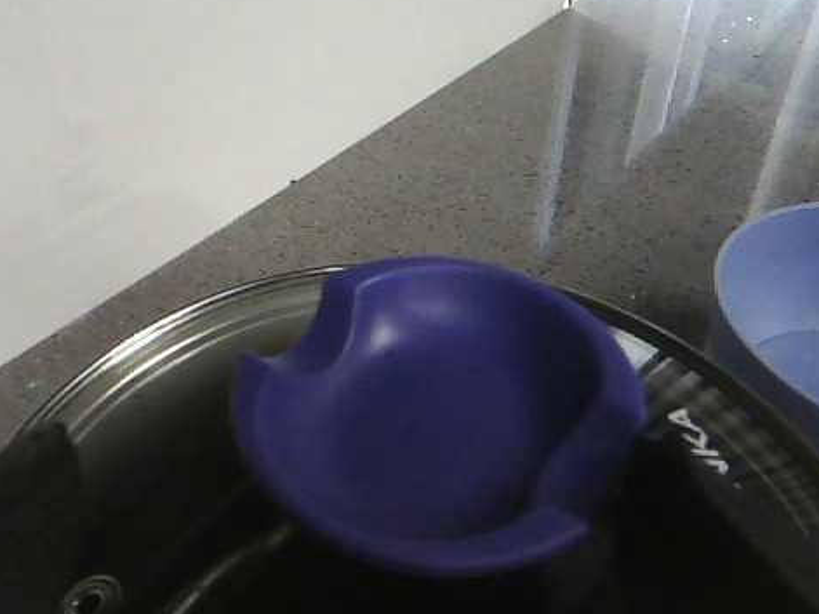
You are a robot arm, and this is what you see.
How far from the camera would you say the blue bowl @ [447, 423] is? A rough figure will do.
0.13 m.
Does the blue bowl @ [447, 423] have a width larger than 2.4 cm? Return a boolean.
True
